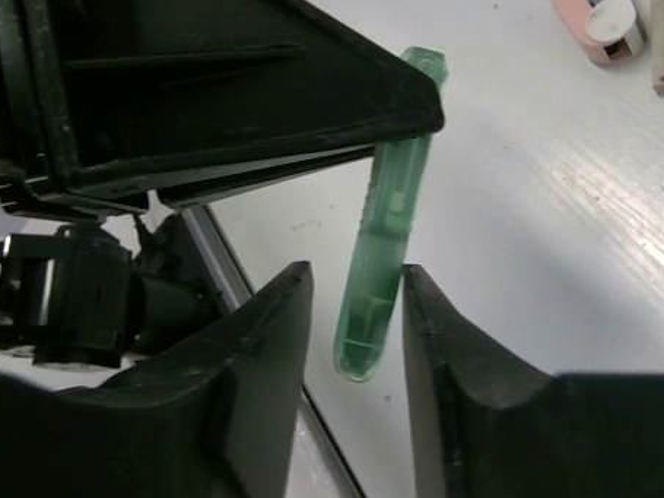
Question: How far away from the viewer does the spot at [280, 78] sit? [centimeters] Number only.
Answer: 13

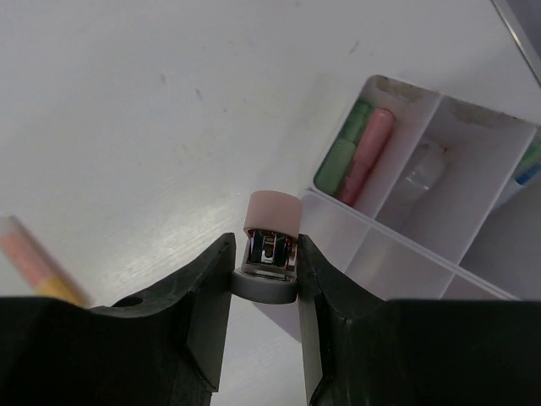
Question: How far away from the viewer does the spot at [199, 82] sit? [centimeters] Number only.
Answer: 31

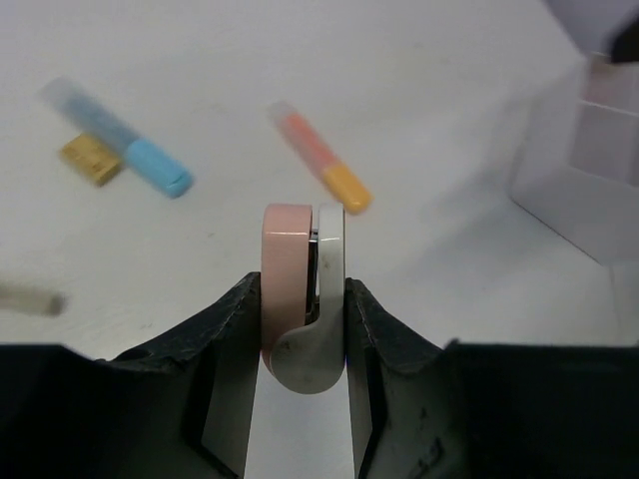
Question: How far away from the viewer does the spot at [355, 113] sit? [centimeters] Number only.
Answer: 38

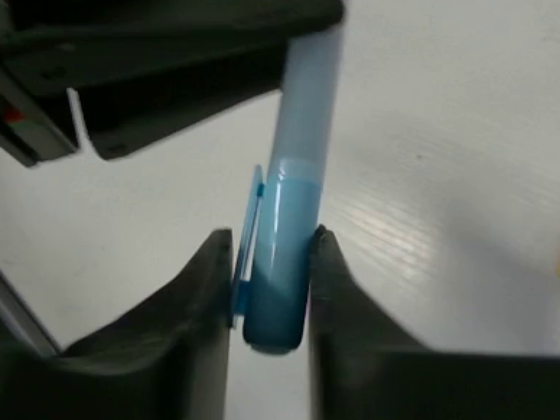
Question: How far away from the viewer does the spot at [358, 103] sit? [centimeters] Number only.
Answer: 41

